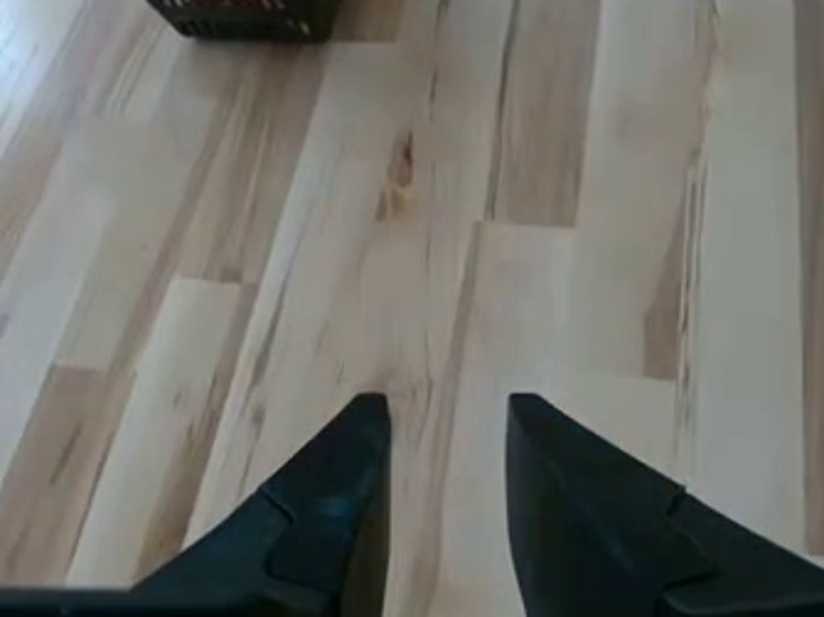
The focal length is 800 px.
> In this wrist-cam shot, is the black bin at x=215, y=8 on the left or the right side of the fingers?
From what I can see, left.
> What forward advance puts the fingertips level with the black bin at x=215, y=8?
12.9 inches more.
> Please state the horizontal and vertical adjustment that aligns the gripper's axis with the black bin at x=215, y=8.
It's 3.7 inches to the left and 2.2 inches up.
